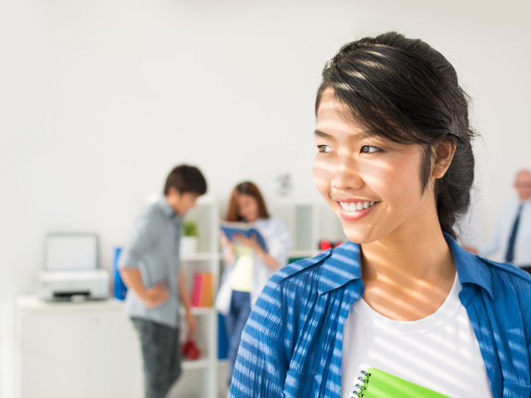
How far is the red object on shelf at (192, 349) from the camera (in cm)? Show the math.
Edges: (190, 339), (190, 360)
Real size ≈ 15.7 cm
Apparent size = 360 - 339 = 21 px
Focal length ≈ 580 px
Distance = focal length · real size / apparent size = 580 · 15.7 / 21 = 433.6 cm
